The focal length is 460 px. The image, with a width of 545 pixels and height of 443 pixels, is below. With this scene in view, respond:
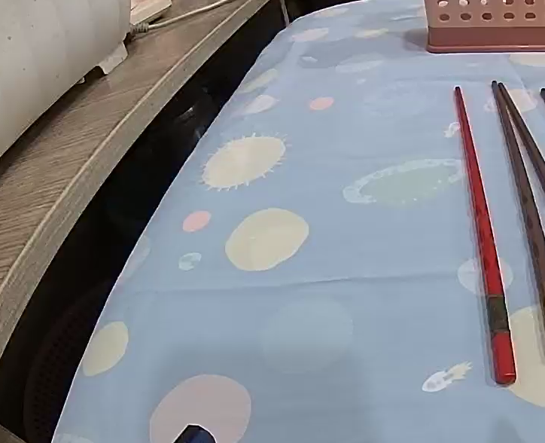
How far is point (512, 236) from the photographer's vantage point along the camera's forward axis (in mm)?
198

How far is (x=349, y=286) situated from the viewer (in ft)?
0.69

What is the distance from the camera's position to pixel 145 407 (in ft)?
0.66

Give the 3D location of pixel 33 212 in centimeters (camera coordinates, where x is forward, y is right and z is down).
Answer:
(24.7, -14.3, -1.0)

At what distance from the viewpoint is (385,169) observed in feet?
0.88

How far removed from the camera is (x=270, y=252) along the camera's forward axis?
0.25m

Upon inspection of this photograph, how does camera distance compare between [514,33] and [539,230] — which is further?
[514,33]

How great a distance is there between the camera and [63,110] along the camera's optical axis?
398 millimetres

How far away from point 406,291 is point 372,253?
31 millimetres

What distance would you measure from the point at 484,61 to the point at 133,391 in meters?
0.35

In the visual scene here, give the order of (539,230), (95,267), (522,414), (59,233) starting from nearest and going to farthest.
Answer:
(522,414) < (539,230) < (59,233) < (95,267)

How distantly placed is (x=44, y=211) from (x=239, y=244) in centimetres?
11.7

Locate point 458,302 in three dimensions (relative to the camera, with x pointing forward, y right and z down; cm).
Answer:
(18.2, 7.8, 3.4)

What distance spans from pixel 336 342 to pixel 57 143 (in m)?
0.26

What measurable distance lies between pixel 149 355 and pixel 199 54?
27.3 centimetres

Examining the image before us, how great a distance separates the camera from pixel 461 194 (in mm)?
232

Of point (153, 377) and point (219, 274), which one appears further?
point (219, 274)

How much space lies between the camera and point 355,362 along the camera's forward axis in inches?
7.03

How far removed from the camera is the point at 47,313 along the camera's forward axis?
2.016ft

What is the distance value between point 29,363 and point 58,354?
0.167 ft

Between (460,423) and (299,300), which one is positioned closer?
(460,423)

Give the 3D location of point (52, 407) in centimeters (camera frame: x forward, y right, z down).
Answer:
(50.4, -29.2, 21.2)

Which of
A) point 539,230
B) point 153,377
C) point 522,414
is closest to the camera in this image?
point 522,414
